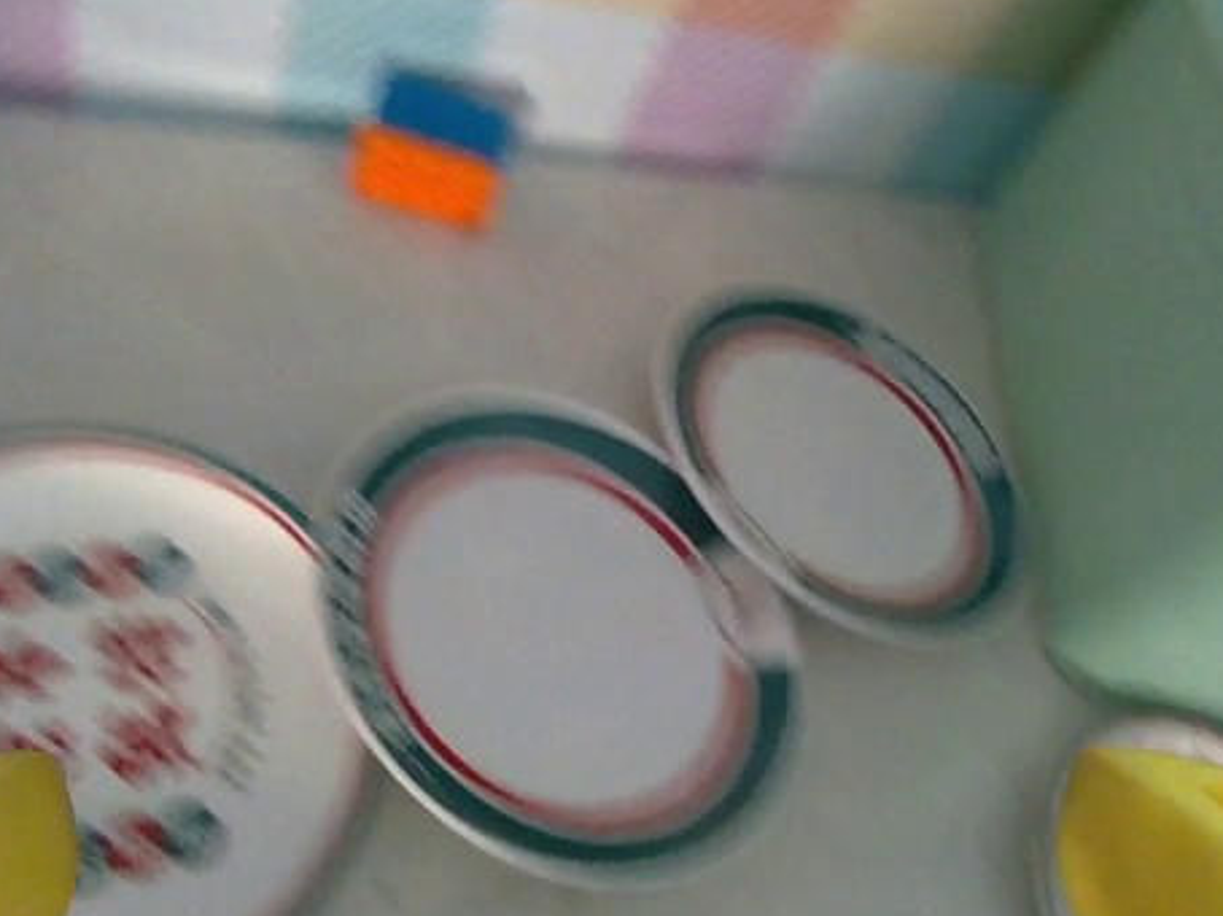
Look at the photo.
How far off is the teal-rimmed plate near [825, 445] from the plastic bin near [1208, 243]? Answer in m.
0.170

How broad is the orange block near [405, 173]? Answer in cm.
3.2

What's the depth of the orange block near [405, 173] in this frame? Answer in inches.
18.4

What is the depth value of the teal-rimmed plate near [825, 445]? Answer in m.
0.480

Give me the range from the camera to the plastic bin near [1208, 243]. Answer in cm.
39.5

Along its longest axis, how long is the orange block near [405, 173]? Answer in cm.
6.5

